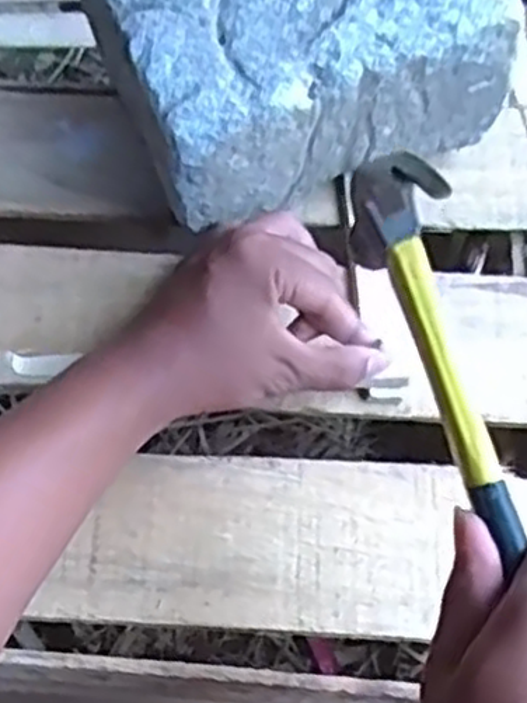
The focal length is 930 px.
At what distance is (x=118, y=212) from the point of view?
0.544 m

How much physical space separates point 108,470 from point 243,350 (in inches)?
3.43

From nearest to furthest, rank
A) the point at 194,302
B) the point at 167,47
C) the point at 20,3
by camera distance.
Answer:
1. the point at 194,302
2. the point at 167,47
3. the point at 20,3

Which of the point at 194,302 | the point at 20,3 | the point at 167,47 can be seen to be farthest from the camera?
the point at 20,3

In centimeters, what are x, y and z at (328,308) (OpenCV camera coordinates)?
(3.2, -2.0, 46.9)

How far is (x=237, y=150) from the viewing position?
1.603 ft

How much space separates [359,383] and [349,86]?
14.7 cm

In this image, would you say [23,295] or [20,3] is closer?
[23,295]

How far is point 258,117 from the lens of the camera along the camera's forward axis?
0.476 metres

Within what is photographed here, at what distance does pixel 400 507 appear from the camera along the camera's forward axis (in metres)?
0.472

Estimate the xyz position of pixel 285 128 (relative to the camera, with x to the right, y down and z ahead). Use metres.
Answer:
(0.010, -0.110, 0.489)

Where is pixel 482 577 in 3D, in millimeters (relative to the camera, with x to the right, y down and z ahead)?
(75, 78, 316)

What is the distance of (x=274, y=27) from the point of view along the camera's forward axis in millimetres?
493

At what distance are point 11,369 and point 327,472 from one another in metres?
0.174

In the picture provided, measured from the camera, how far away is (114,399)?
40.6cm

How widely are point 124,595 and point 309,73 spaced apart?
273 mm

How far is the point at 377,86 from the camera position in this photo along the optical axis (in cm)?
49.2

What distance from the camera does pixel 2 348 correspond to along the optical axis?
50.4 cm

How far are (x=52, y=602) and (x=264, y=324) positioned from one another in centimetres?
17.0

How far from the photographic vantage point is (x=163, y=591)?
0.445m

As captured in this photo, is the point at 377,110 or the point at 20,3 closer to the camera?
the point at 377,110

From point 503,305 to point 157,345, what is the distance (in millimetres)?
211
